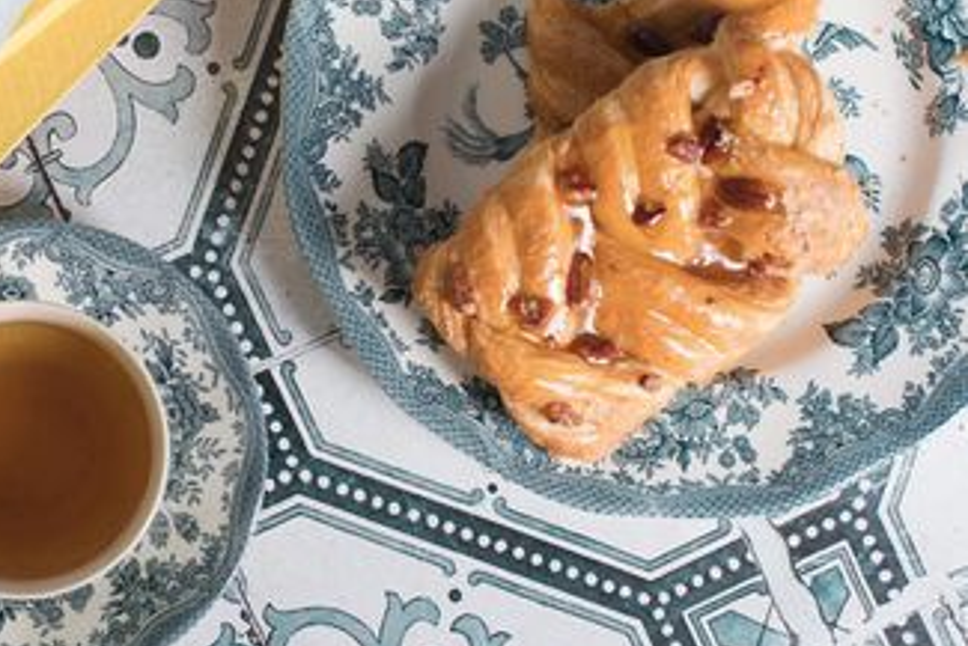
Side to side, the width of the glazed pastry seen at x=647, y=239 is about eighty-four millimetres.
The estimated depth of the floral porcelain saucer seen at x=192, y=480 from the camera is nine hundred sixty-seven millimetres.
